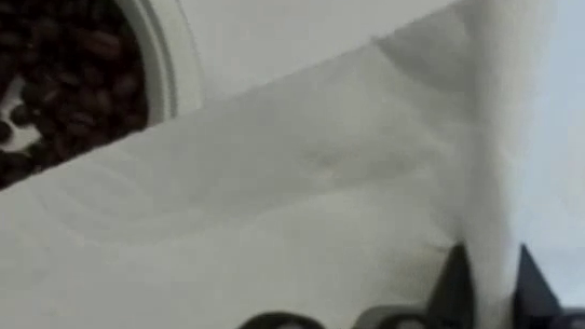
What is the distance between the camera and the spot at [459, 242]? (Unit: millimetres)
Maybe 163 millimetres.
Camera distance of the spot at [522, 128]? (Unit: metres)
Maybe 0.155 metres.
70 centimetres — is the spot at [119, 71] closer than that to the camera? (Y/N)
Y
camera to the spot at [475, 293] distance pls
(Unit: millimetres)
Roughly 150 millimetres.
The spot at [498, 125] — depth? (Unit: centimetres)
Its depth is about 15.6 centimetres.
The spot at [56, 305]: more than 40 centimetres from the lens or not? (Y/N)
N
